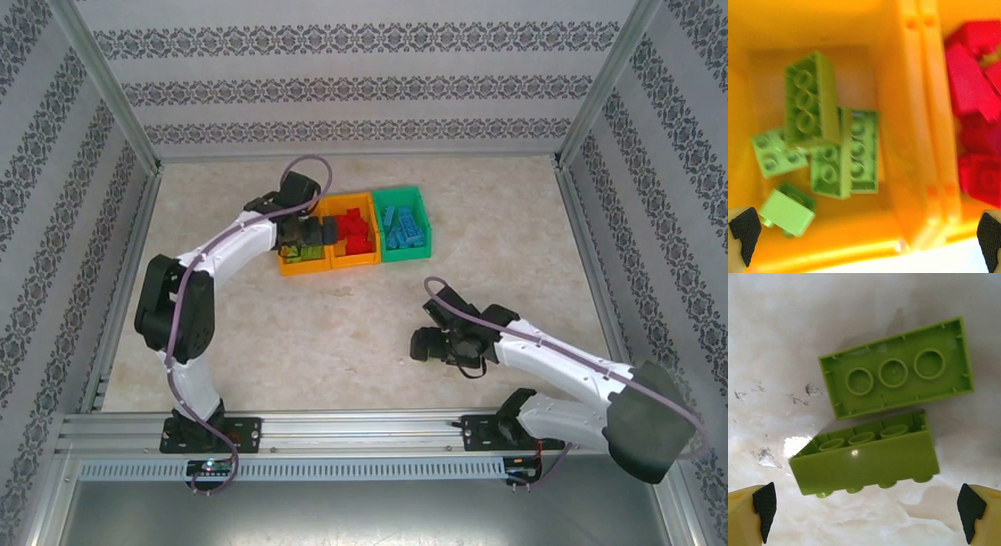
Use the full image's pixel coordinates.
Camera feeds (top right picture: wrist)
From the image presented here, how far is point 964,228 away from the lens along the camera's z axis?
0.154m

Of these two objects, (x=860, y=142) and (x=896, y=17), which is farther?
(x=860, y=142)

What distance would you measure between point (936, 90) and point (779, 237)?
136 millimetres

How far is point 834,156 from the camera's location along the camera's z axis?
15.8 centimetres

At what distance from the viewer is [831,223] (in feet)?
0.556

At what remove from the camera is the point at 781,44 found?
0.550ft

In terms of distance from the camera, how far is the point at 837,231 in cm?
16.0

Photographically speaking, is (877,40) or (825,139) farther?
(877,40)

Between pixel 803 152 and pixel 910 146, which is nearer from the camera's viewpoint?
pixel 910 146

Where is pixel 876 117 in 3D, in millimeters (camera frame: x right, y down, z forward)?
(9, -15, 176)

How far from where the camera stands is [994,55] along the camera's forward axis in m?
0.198

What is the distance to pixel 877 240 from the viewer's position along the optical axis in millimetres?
146

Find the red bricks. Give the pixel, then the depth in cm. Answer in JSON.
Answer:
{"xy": [984, 108], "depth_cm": 16.6}

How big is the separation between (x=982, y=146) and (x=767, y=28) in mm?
175

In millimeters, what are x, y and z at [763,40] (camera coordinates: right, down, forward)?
(-71, -68, 158)

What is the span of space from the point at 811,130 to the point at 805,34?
0.072 m

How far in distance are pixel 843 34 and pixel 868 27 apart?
0.82 inches

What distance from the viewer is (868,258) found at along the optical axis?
14.8 centimetres
